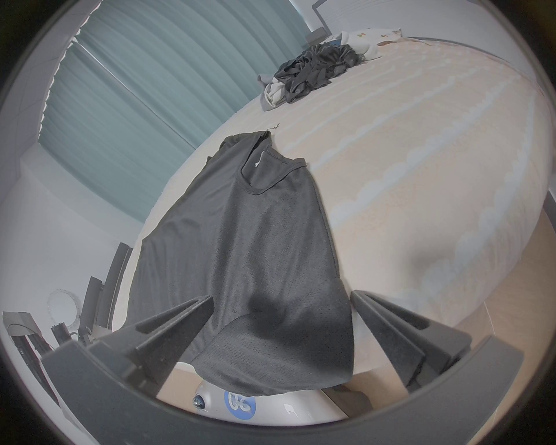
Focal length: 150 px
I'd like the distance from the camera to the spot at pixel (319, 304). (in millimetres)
It's about 84 mm away.
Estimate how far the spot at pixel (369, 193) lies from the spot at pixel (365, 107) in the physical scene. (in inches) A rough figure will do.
roughly 6 in
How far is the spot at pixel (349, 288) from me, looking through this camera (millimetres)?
I'd say 85 mm.
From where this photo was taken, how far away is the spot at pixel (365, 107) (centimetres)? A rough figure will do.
Roughly 17 cm.
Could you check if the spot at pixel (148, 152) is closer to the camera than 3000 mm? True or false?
True.
